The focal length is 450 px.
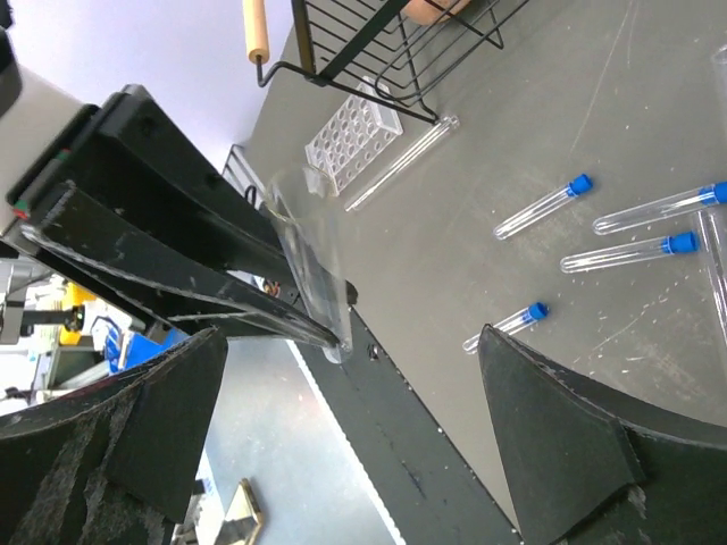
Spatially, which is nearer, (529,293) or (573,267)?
(573,267)

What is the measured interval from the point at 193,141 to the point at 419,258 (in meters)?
0.58

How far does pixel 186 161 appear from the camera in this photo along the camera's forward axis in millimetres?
180

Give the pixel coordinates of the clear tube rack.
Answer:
[351, 137]

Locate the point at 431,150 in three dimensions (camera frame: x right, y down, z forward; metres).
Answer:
(0.072, -0.134, 0.472)

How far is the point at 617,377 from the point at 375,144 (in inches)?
13.72

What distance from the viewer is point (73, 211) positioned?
0.15 metres

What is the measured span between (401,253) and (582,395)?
40.5cm

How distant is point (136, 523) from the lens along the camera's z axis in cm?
9.0

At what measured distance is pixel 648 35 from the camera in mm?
319

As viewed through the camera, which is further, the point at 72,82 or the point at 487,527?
the point at 72,82

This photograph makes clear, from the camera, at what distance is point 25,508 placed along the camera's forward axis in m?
0.06

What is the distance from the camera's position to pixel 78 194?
154mm

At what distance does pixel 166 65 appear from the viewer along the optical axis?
0.73m

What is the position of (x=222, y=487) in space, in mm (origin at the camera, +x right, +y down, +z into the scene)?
(-243, 363, 759)

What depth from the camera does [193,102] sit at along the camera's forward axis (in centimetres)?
78.8

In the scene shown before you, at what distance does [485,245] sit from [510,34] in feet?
0.65

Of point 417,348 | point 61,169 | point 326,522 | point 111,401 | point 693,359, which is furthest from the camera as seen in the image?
point 326,522
